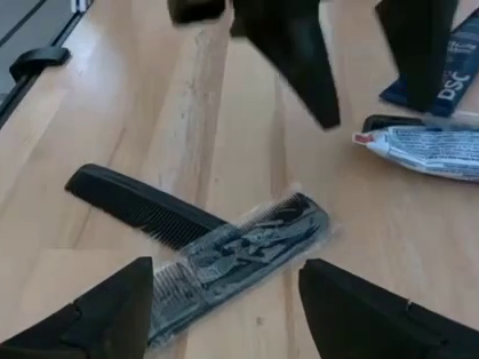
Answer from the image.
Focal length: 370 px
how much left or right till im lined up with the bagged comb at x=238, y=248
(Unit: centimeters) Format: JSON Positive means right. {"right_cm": 1.4}
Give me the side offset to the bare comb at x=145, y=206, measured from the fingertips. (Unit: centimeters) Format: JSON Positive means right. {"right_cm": -3.7}
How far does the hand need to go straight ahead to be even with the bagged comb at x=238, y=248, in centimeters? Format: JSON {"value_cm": 7.5}
